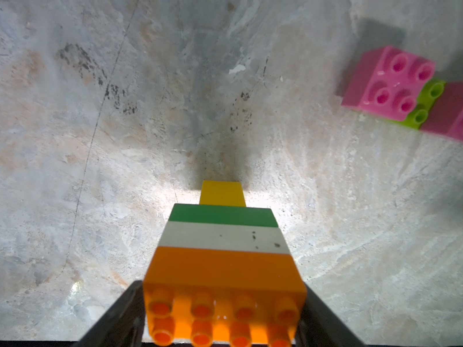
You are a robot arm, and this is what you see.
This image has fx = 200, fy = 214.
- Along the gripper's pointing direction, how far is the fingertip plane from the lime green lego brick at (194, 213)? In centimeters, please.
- Moving straight along its axis, the tool tip reaches the level of the lime green lego brick at (194, 213) after 3.1 cm.
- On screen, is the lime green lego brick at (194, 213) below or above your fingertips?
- In the image, the lime green lego brick at (194, 213) is above the fingertips.
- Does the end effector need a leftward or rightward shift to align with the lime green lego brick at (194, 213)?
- Measured against the claw, the lime green lego brick at (194, 213) lies left.
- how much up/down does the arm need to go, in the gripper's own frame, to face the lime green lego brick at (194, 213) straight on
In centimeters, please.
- The vertical component of the lime green lego brick at (194, 213)'s offset from the gripper axis, in the wrist image, is 1.8 cm up.
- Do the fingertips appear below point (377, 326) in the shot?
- No.
